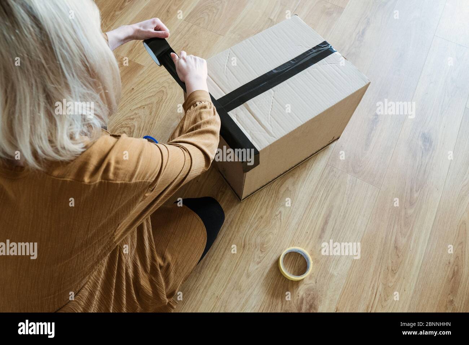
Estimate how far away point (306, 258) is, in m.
1.132
